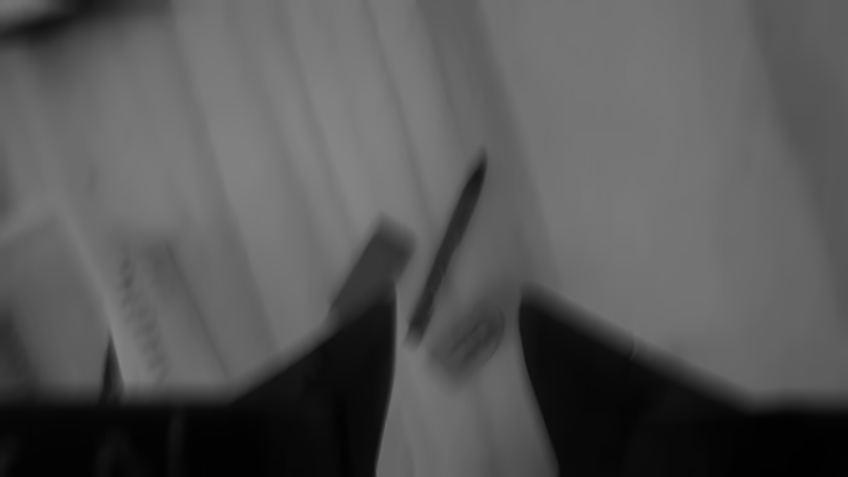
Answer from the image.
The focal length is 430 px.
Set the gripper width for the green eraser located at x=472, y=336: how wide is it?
Around 2.0 centimeters.
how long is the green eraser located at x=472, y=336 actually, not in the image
Around 5.2 centimeters.
